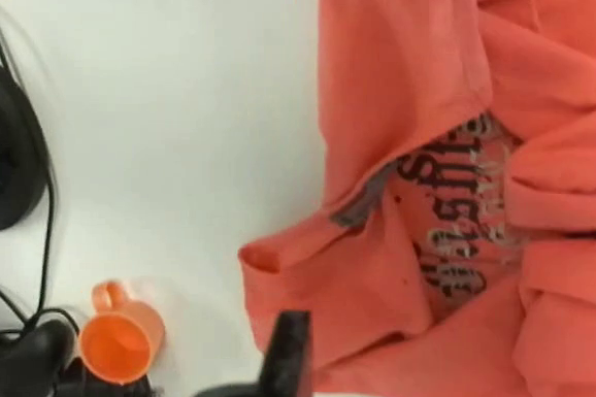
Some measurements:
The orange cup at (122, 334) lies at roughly 60.0 centimetres from the camera.
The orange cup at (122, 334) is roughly 6.1 centimetres across.
